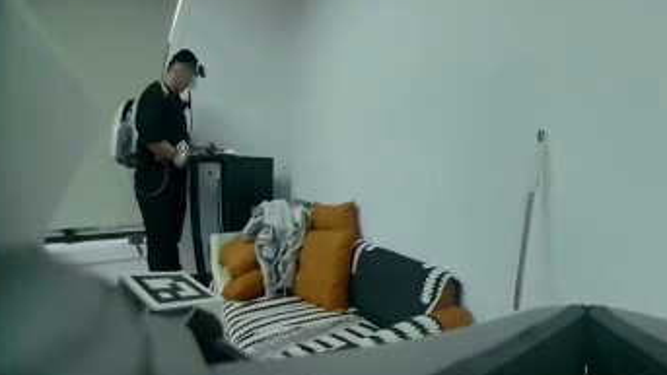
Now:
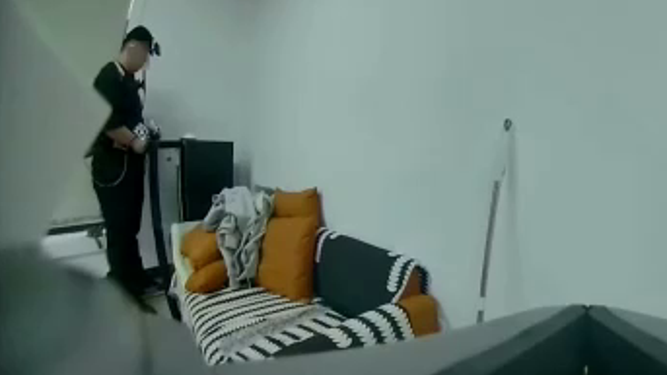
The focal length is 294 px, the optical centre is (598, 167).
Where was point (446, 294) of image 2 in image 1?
[479, 306]
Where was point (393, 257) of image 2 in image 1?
[428, 269]
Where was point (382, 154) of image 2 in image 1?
[417, 167]
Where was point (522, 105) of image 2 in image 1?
[552, 114]
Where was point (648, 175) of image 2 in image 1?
out of view
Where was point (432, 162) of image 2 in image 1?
[466, 174]
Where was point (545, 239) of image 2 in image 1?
[580, 251]
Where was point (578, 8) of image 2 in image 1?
[607, 16]
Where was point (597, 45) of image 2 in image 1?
[628, 51]
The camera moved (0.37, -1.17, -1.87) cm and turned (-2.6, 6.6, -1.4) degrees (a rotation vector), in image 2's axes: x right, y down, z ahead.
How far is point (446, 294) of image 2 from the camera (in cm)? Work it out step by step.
Same point in image 1: (479, 306)
Lens distortion: too large to triangulate
Depth: about 88.6 cm
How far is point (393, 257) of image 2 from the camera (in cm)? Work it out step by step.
Same point in image 1: (428, 269)
Lens distortion: too large to triangulate
Depth: about 89.1 cm
